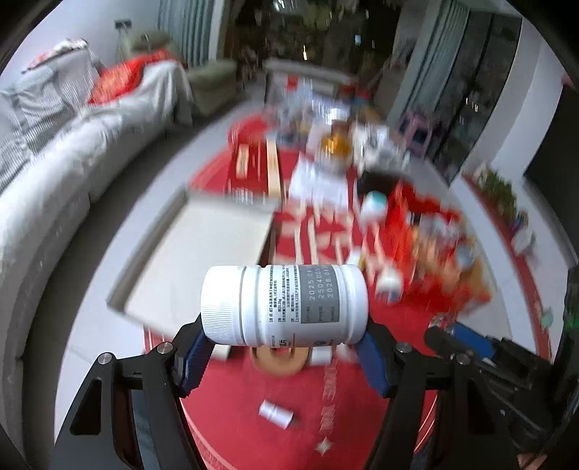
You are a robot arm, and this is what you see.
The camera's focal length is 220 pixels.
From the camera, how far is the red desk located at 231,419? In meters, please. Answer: The depth is 0.230 meters.
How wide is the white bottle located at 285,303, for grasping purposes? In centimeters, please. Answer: My estimate is 3.5 centimeters.
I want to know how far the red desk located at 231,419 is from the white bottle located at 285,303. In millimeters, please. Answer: Somewhere around 268 millimeters.
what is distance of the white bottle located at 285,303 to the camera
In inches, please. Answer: I'd estimate 3.3 inches.
